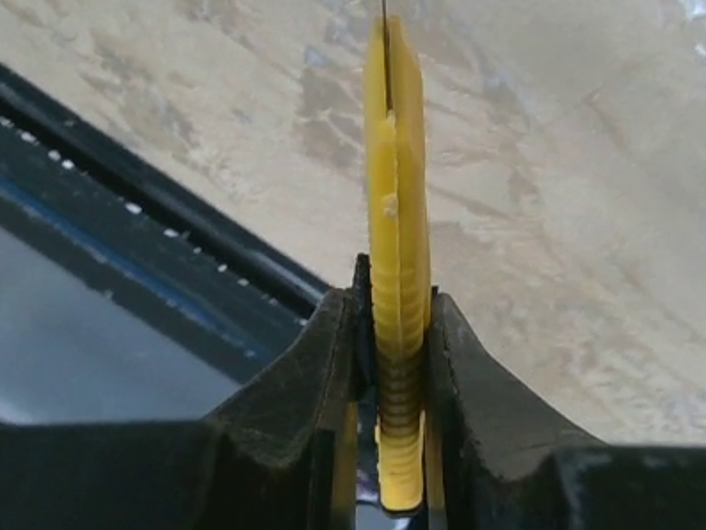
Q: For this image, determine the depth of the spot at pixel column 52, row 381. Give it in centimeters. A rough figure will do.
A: 65cm
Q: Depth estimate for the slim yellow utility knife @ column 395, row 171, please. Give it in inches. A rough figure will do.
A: 4in
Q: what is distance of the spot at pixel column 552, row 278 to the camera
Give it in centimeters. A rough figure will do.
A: 29cm
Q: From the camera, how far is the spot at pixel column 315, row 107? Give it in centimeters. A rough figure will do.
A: 27cm
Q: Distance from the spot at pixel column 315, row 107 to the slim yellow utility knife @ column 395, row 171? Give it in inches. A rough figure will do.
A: 7in
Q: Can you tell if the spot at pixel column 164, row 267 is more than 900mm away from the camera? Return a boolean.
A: false
